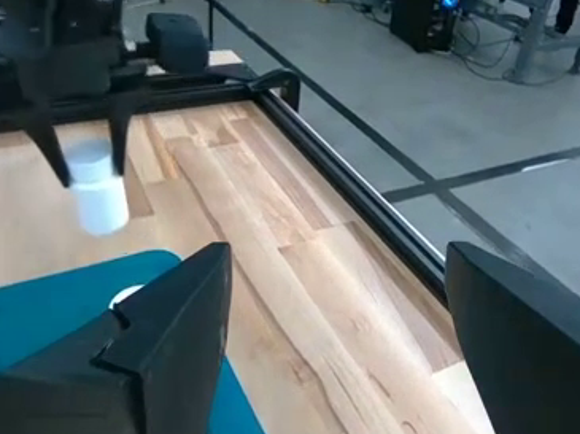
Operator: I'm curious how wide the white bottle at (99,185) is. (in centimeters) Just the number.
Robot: 3.6
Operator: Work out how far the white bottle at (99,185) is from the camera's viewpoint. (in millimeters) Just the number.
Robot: 381
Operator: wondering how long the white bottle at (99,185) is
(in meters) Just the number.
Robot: 0.074
